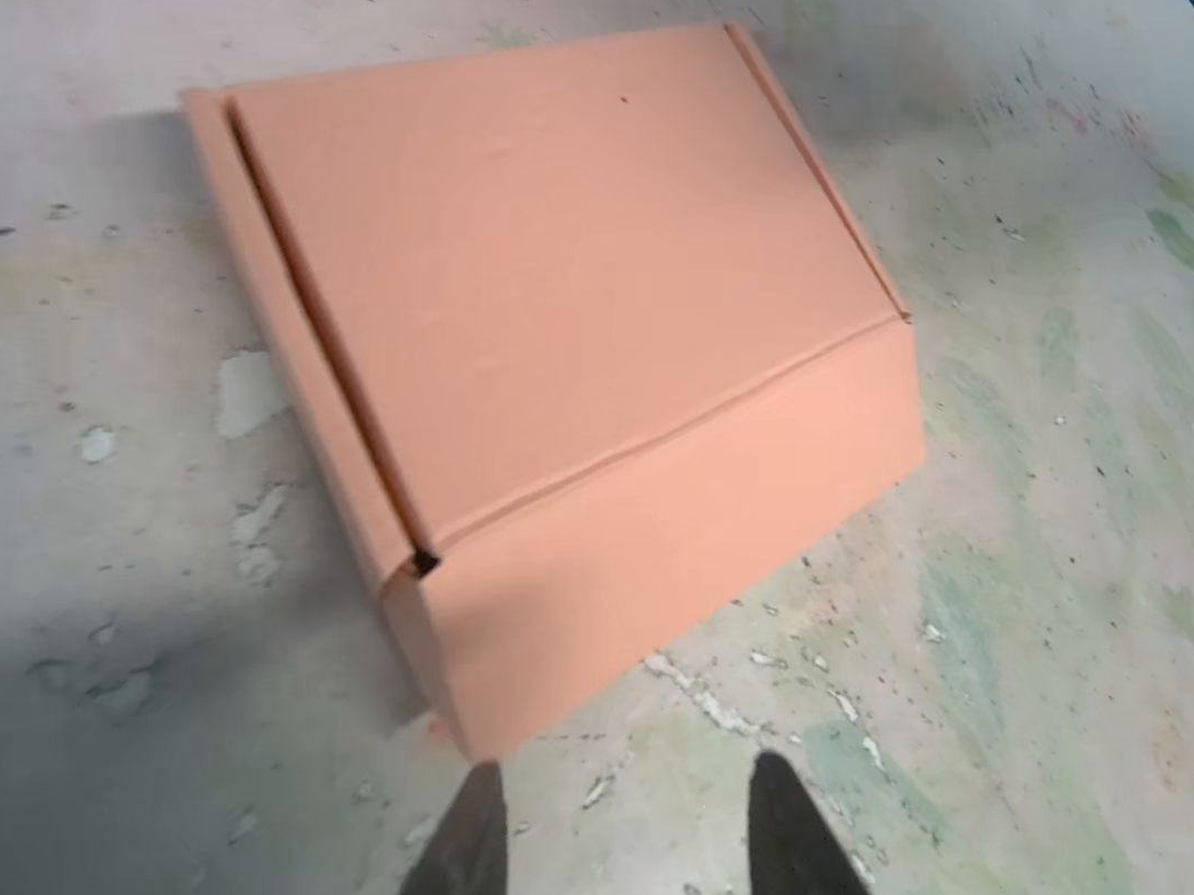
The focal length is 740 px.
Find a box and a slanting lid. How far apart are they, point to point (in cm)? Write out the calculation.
Box: at (589, 318), depth ≈ 16.6 cm
Slanting lid: at (574, 250), depth ≈ 17.2 cm
Difference in the image plane ≈ 1.5 cm
Depth difference = 17.2 − 16.6 = 0.6 cm
Straight-line distance = √(difference in the image plane² + depth difference²) = √(1.5² + 0.6²) = 1.6 cm
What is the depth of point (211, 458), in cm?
16.6
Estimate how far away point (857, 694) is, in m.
0.21
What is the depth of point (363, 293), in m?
0.15
